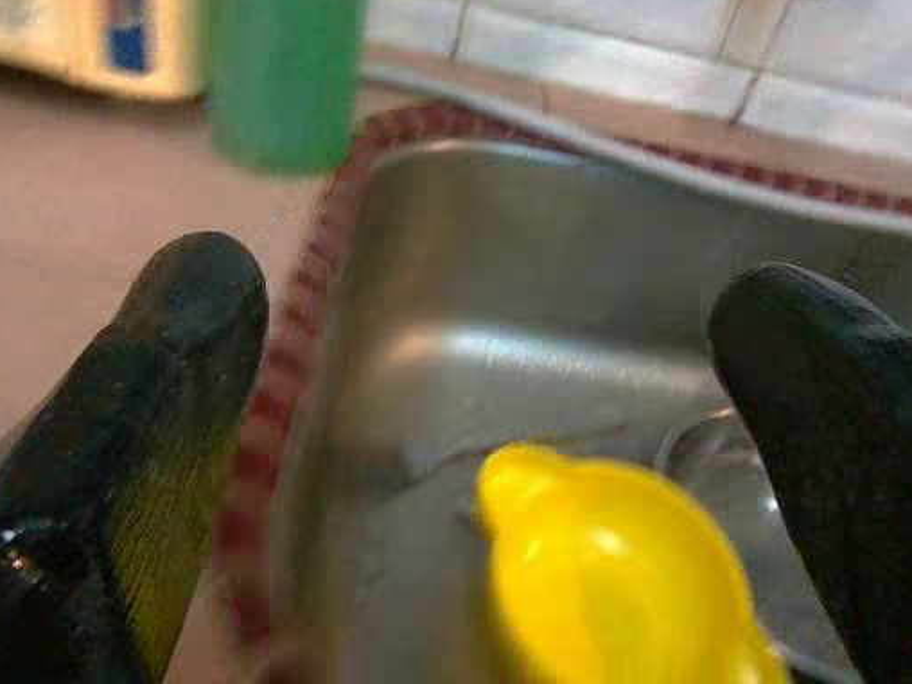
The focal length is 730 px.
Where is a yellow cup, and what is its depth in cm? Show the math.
Pixel: (618, 584)
Edge pixels: (491, 564), (740, 564)
Size in pixels = 740 - 491 = 249 px
True size: about 10.3 cm
Depth = focal length * true size / size in pixels = 730 * 10.3 / 249 = 30.2 cm
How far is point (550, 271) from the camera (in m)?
0.431
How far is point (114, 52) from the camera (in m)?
0.275
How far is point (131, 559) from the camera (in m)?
0.064
